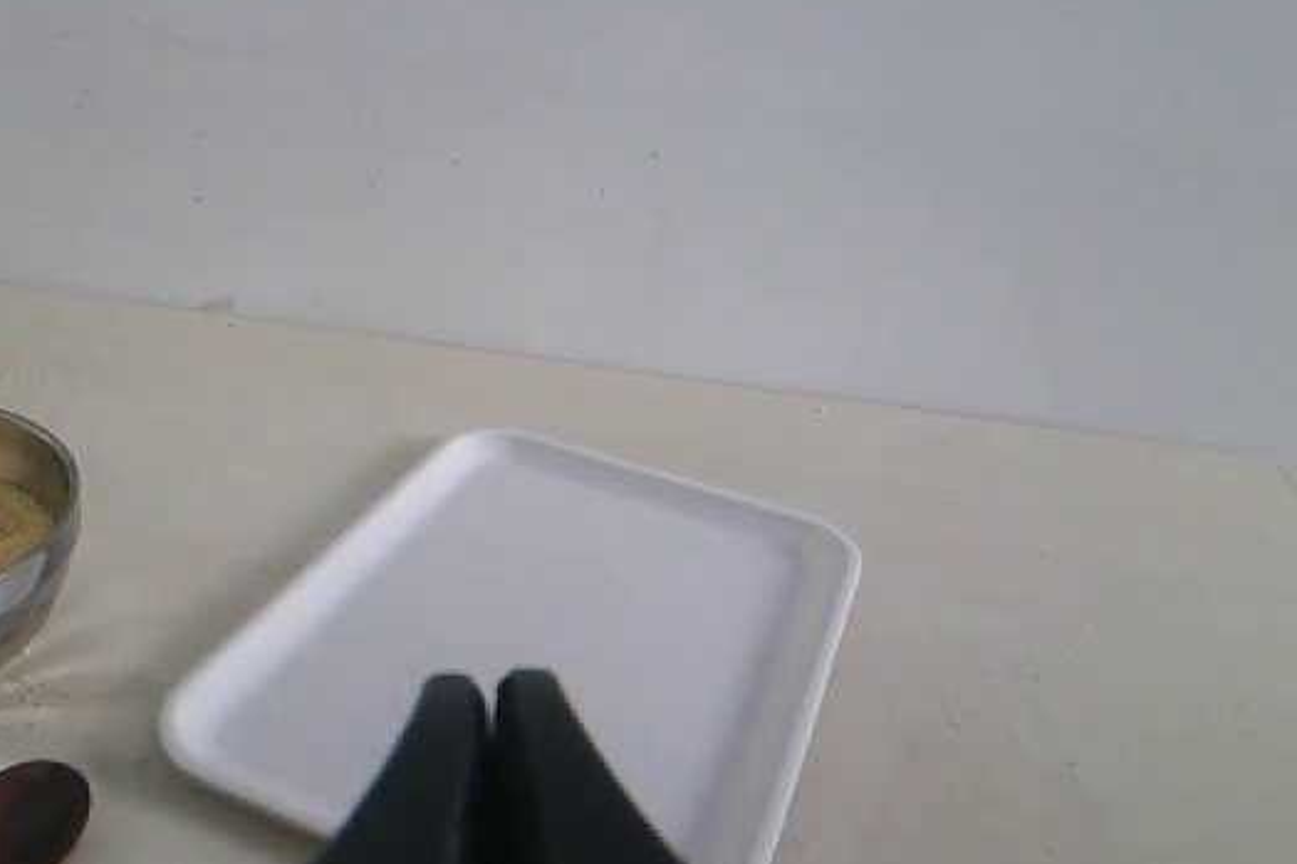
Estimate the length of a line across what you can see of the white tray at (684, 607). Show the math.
True span: about 19.5 cm
Opposite edges: (282, 593), (805, 745)
Apparent span = sqrt((805 - 282)^2 + (745 - 593)^2) = 545 px
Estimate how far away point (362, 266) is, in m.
0.694
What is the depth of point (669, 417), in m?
0.651
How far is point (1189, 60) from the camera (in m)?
0.571
